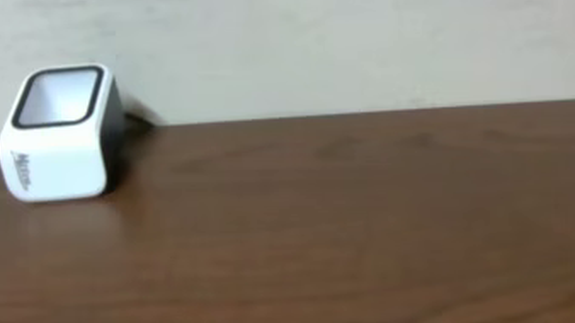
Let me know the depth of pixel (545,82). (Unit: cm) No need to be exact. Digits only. 58
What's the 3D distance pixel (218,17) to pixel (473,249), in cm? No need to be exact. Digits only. 35
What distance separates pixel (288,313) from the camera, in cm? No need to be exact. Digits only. 34
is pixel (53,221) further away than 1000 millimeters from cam no
